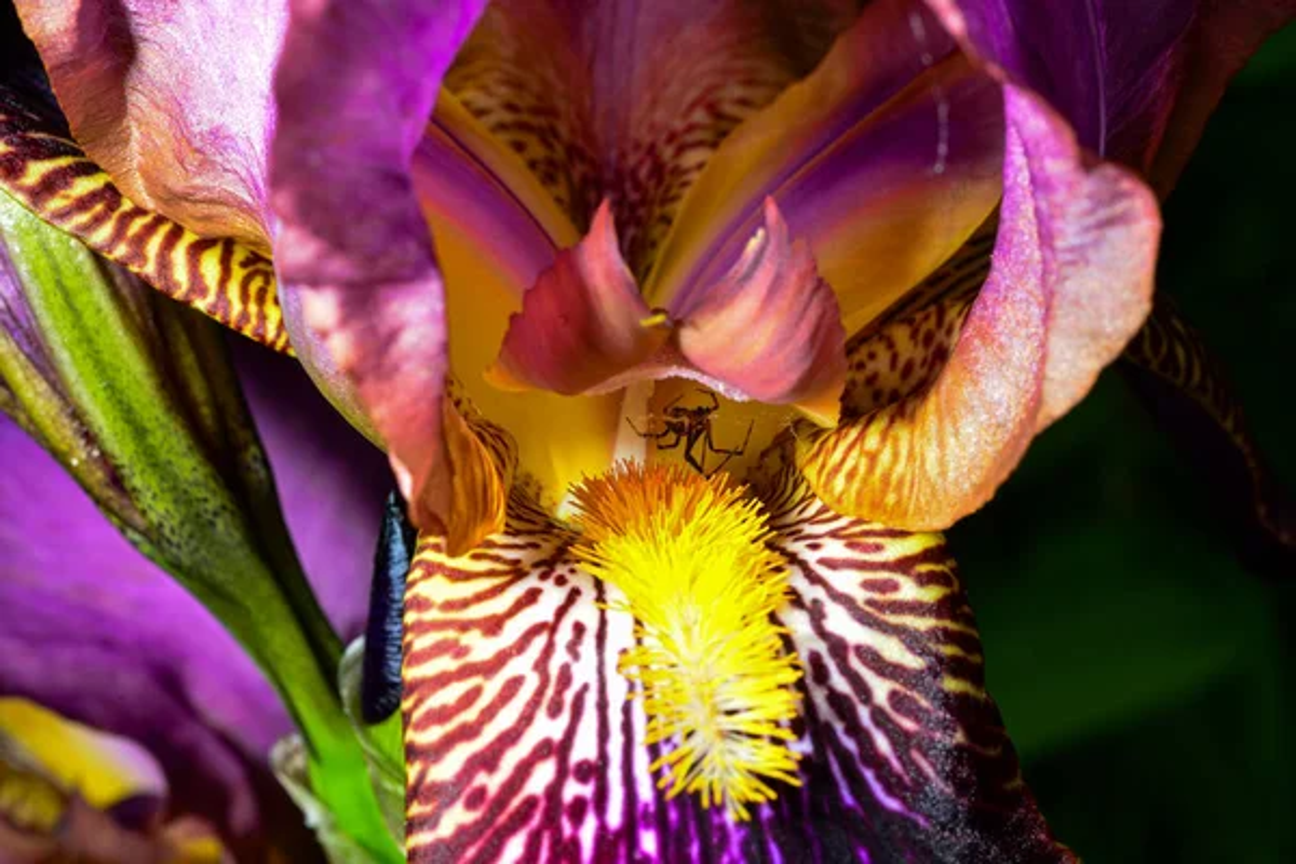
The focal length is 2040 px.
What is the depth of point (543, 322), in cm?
14.5
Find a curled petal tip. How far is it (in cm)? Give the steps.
Pixel: (772, 325)
Endpoints: (765, 199), (817, 420)
Apparent size = sqrt((817 - 765)^2 + (420 - 199)^2) = 227 px
Real size: about 1.6 cm
Depth = focal length * real size / apparent size = 2040 * 1.6 / 227 = 14.4 cm
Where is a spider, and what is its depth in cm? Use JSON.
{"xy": [692, 435], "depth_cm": 16.0}
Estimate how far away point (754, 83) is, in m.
0.17
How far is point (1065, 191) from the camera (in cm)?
12.8
